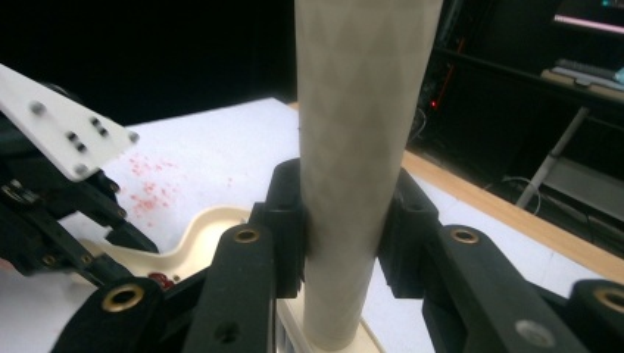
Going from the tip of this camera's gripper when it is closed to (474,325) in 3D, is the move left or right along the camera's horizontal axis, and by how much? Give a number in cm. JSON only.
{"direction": "right", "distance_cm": 1.9}

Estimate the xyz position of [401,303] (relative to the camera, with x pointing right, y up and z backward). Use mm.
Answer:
(80, -112, -282)

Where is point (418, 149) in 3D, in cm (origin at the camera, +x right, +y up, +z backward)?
(64.9, 17.0, -192.1)

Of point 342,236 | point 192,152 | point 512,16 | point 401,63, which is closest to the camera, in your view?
point 401,63

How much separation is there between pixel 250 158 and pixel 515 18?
1672 mm

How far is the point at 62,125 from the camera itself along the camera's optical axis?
0.555ft

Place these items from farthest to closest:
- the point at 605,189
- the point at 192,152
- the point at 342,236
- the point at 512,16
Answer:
the point at 512,16 → the point at 605,189 → the point at 192,152 → the point at 342,236

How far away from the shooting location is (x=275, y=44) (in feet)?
4.417

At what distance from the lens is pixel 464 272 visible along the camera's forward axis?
0.198 ft

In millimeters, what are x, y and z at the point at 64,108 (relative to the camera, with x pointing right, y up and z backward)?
(-134, 38, -173)

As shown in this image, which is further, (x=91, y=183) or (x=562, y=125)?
(x=562, y=125)

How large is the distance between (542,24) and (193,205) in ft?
5.693

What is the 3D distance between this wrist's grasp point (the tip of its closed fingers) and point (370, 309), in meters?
0.195

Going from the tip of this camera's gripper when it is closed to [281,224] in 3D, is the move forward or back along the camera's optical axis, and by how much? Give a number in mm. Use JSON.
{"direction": "back", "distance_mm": 34}

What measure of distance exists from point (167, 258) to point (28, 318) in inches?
3.74

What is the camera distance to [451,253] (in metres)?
0.066

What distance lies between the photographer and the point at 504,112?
5.030ft

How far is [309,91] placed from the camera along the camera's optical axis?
6.5 cm

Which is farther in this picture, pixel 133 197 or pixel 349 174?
pixel 133 197

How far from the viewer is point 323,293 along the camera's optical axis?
0.100m

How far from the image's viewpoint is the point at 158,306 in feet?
0.191

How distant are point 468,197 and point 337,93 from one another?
47.3 cm

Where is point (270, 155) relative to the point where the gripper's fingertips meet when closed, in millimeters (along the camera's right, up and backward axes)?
(-67, 40, -345)

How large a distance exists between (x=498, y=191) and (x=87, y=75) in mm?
1770

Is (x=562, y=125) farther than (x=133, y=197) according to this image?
Yes

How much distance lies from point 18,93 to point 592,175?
1739 mm

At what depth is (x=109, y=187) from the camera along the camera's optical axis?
10.00 inches
